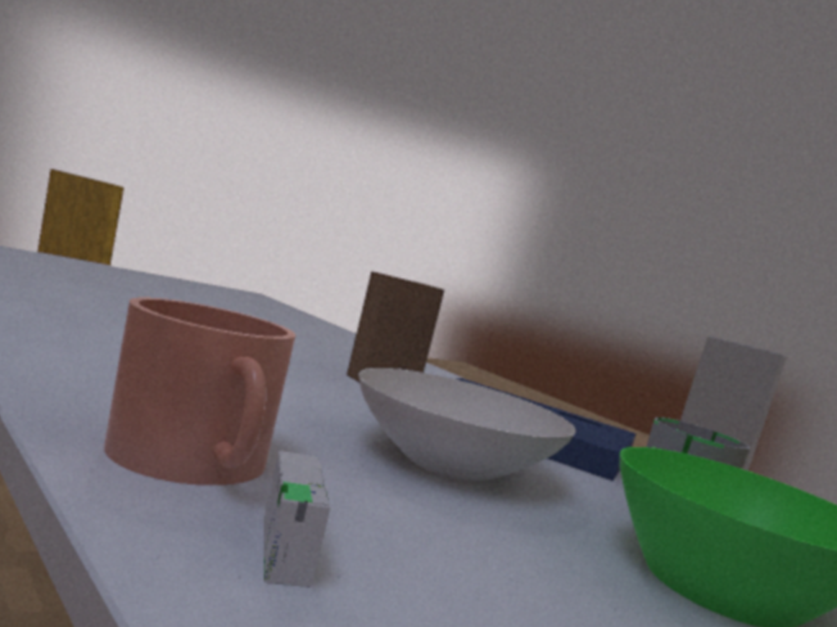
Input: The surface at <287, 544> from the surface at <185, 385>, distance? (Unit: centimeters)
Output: 11.8
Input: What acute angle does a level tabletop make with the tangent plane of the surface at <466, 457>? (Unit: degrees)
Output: 44
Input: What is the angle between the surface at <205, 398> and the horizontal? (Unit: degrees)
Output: 90
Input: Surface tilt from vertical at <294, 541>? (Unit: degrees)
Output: 0
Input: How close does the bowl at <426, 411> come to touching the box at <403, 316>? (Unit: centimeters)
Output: 16.9
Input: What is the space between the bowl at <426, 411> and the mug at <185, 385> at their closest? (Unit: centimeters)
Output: 7.0
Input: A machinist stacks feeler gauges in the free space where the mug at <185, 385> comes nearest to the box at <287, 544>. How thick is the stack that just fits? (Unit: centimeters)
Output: 1.4
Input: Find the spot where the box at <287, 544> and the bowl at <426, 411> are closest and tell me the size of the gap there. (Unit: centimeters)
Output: 11.1
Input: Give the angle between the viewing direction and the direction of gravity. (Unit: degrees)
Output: 86
